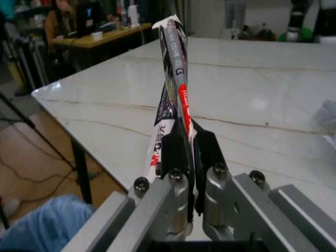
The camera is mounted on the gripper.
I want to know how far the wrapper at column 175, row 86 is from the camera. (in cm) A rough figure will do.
14
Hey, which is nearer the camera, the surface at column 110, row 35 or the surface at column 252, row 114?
surface at column 252, row 114
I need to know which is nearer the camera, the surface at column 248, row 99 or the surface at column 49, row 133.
surface at column 248, row 99
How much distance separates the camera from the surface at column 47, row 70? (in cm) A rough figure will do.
235
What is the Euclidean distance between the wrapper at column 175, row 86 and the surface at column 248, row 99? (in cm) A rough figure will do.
33
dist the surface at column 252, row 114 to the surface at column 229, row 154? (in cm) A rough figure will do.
12
